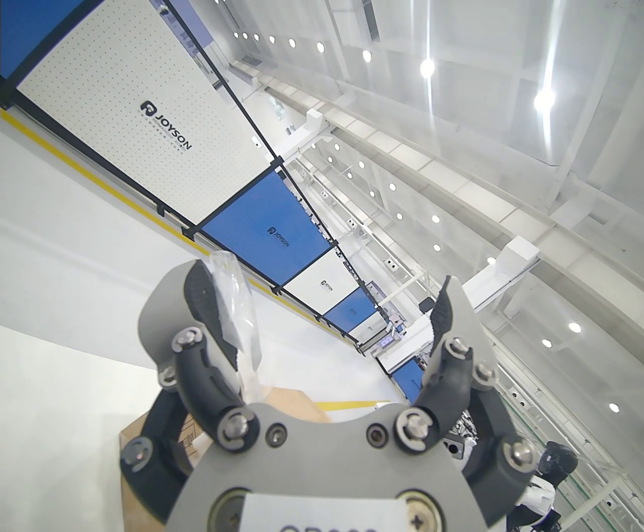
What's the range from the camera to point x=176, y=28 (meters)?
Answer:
Point x=176, y=28 sits about 1.42 m away.
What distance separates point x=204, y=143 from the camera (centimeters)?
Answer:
187 cm from the camera.
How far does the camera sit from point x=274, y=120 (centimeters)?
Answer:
Roughly 1360 cm.
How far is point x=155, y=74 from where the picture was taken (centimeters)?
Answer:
148 cm or so.
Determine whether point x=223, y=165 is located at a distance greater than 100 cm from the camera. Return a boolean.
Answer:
True
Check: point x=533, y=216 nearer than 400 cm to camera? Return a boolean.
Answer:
False
